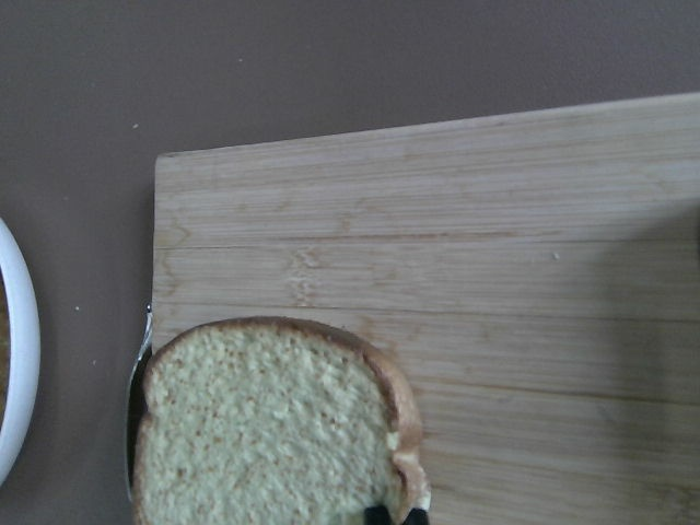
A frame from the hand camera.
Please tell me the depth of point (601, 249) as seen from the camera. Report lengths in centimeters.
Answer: ~15.9cm.
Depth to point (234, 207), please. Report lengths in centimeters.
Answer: ~20.7cm.
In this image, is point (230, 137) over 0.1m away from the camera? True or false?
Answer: True.
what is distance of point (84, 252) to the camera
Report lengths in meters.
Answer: ~0.256m.
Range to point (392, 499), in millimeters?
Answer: ~142mm.
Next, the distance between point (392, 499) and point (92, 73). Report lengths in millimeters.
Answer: ~250mm.
